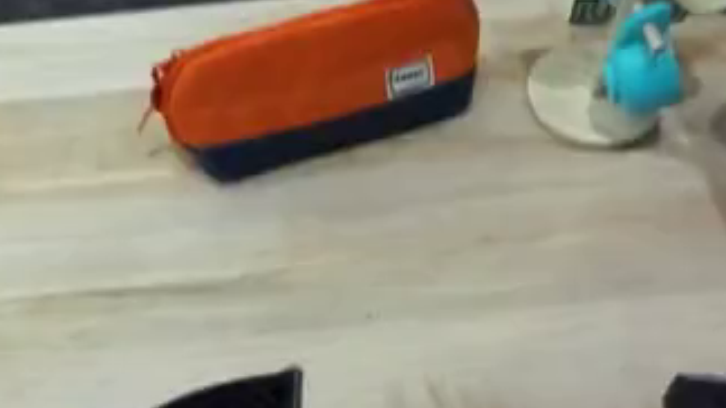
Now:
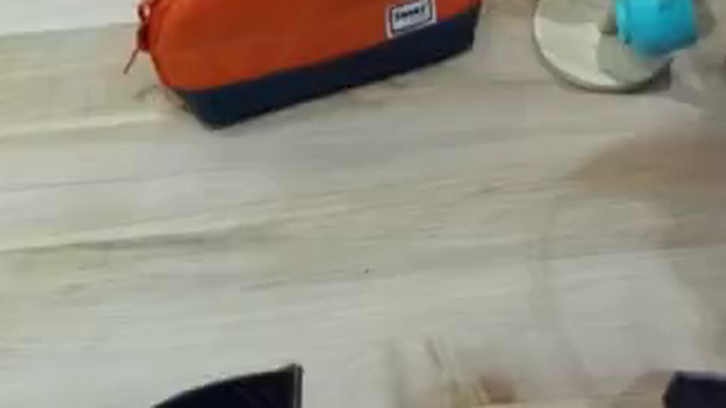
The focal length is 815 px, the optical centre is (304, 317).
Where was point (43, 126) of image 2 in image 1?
[59, 182]
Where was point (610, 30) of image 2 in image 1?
[600, 91]
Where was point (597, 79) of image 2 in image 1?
[589, 137]
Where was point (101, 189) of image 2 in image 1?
[113, 239]
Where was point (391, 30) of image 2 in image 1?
[391, 92]
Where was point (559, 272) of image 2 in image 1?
[557, 316]
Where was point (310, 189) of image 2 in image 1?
[314, 239]
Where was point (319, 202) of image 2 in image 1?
[323, 251]
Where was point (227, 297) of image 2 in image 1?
[233, 341]
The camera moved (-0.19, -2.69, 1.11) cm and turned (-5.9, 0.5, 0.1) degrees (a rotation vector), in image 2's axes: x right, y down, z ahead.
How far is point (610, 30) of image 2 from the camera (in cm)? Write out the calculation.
Same point in image 1: (600, 91)
Lens distortion: small
With the camera's turn undone = (600, 91) rotated by (5.9, -0.5, -0.1) degrees = (602, -2)
Disparity in y = -2 - 30 = -32 px
Pixels from centre = -2 - 317 = -319 px
Depth = (focal length × move down - pixels from centre × move ahead) / disparity = (815 × (-2.69) - (-319) × 1.11) / (-32) = (-2192.35 - (-354.09)) / (-32) = -1838.26 / (-32) = 57.4 cm
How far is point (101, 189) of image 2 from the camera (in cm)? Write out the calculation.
Same point in image 1: (113, 239)
Lens distortion: small
With the camera's turn undone = (113, 239) rotated by (5.9, -0.5, -0.1) degrees = (102, 153)
Disparity in y = 153 - 189 = -36 px
Pixels from centre = 153 - 317 = -164 px
Depth = (focal length × move down - pixels from centre × move ahead) / disparity = (815 × (-2.69) - (-164) × 1.11) / (-36) = (-2192.35 - (-182.04)) / (-36) = -2010.31 / (-36) = 55.8 cm
